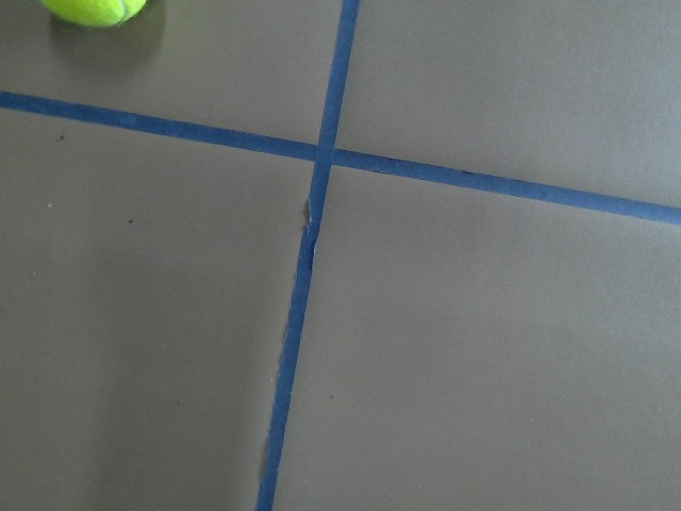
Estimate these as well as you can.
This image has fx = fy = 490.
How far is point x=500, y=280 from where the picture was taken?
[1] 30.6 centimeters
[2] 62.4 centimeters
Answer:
1
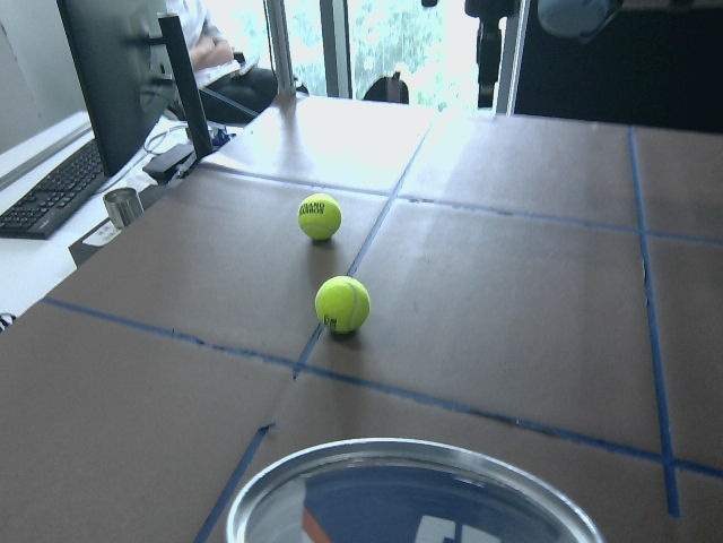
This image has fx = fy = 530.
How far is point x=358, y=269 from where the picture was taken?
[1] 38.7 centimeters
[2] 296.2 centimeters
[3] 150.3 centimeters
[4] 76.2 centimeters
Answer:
4
